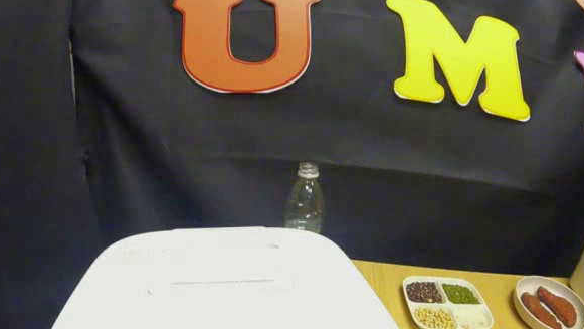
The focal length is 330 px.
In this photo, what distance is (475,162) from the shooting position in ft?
2.202

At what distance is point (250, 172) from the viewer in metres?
0.703

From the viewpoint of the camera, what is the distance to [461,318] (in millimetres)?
416

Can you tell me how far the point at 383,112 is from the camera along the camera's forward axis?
679 millimetres

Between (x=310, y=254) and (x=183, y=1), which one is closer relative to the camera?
(x=310, y=254)

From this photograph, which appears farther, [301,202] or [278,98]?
[278,98]

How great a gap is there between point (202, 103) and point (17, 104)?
42.3cm

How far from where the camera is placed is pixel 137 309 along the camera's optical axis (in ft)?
0.569

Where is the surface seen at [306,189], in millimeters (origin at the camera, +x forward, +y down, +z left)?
(501, 44, -22)

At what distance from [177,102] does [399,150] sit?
1.647 ft

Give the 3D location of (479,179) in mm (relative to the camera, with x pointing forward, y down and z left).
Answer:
(675, 14, -452)

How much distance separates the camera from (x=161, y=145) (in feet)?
2.264

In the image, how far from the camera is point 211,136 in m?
0.693

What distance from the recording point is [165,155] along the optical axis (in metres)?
0.694

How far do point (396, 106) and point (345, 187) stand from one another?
0.779 feet

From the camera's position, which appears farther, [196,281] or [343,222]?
[343,222]

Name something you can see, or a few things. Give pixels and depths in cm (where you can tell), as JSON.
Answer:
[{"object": "white rice cooker", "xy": [224, 315], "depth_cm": 18.0}, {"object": "divided dish", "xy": [447, 305], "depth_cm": 45.1}, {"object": "plate", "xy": [551, 307]}]

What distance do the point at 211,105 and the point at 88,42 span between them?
0.369m
